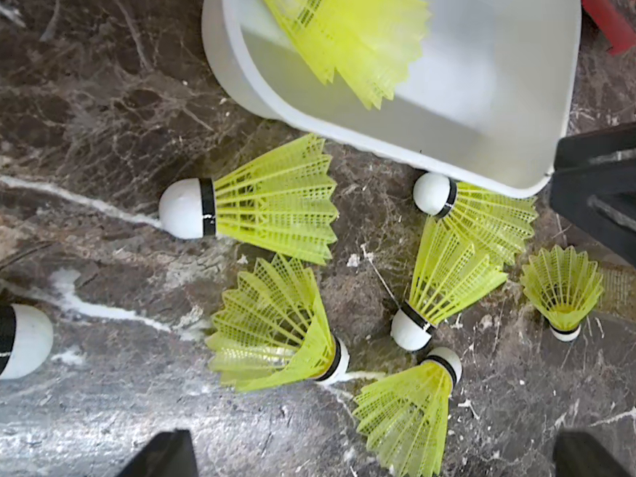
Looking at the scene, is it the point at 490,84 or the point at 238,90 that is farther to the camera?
the point at 490,84

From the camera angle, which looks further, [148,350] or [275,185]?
[148,350]

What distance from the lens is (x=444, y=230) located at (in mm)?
315

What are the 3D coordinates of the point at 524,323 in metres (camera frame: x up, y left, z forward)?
(-0.069, -0.183, 0.422)

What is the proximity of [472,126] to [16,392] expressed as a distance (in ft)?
0.990

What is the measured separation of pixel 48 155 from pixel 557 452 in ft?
0.711

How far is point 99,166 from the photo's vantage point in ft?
0.759

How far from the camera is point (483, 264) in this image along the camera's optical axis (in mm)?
297

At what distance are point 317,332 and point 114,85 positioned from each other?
14.3 cm

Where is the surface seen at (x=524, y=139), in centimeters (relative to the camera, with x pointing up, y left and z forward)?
(6.4, -14.3, 31.8)

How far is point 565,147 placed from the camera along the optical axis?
0.209m

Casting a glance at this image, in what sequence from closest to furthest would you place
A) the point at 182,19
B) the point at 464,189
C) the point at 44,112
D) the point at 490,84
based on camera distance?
1. the point at 44,112
2. the point at 182,19
3. the point at 464,189
4. the point at 490,84

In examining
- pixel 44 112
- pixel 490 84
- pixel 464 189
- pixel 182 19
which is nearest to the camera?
pixel 44 112

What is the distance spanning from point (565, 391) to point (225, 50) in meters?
0.444

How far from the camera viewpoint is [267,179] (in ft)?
0.770

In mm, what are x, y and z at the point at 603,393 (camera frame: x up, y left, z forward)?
(-153, -306, 511)

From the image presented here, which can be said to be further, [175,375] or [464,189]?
[464,189]

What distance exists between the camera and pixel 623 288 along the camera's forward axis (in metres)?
0.385

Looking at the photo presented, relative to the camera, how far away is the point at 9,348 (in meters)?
0.202

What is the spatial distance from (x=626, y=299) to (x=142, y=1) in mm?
400

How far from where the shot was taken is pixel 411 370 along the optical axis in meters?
0.327

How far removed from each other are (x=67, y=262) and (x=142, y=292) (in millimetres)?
35

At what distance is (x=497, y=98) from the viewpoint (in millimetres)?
344
